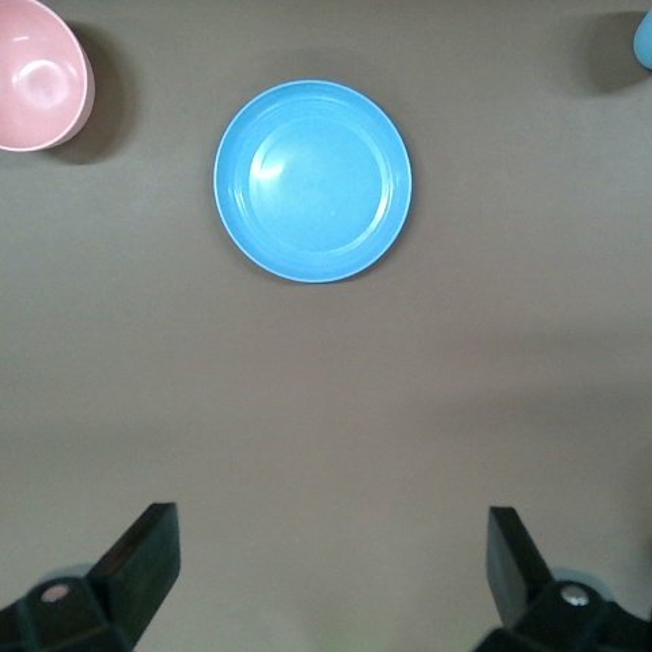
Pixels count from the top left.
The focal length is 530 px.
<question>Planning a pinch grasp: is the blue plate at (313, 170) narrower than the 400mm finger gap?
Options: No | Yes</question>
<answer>Yes</answer>
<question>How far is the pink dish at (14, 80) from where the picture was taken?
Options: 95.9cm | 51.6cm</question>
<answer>51.6cm</answer>
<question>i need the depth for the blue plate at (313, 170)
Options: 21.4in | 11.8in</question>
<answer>21.4in</answer>
